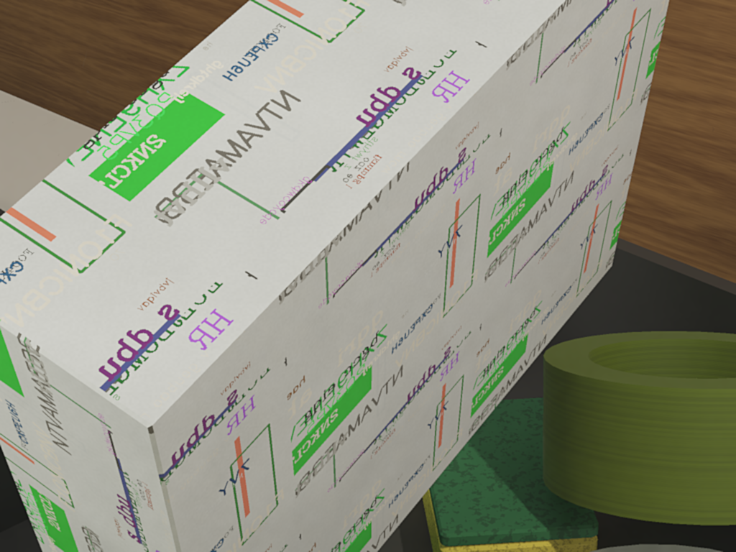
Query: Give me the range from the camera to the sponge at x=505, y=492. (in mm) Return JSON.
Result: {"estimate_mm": 584}
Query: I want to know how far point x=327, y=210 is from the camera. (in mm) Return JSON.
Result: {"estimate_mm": 328}
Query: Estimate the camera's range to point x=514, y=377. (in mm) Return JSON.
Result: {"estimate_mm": 508}
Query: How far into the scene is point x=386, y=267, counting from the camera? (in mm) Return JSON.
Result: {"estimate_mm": 358}
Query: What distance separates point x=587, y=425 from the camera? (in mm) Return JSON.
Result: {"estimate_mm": 534}
